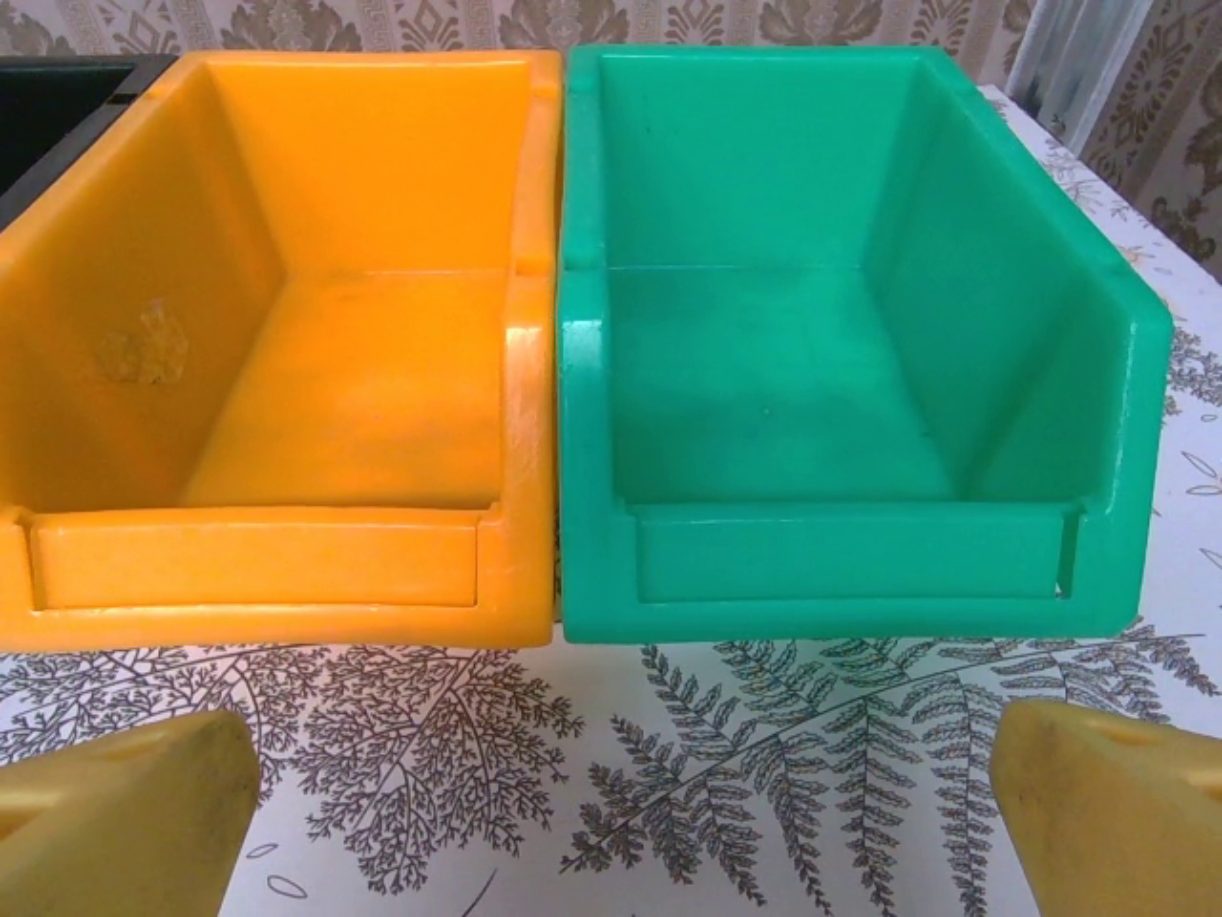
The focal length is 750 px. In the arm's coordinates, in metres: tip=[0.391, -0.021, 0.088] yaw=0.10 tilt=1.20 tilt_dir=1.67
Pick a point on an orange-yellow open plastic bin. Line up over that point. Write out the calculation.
Orange-yellow open plastic bin: at (268, 558)
Where the gripper would land: (627, 895)
Gap right in the image ≈ -0.070 m
Gap up in the image ≈ 0.050 m
Image right, in the arm's axes = (cos(yaw), sin(yaw)) = (cos(0.10), sin(0.10)) = (0.995, 0.100)
Image up, in the arm's axes = (-sin(yaw), cos(yaw)) = (-0.100, 0.995)
Move = gap right * image right + gap up * image up = -0.070 * (0.995, 0.100) + 0.050 * (-0.100, 0.995) = (-0.075, 0.043) m
Goal = tip + move = (0.391, -0.021) + (-0.075, 0.043) = (0.316, 0.022) m
Length of the move = sqrt((-0.075)^2 + 0.043^2) = 0.086 m
Lined up before moving (within 0.02 m)? 0.086 >= 0.02, so no
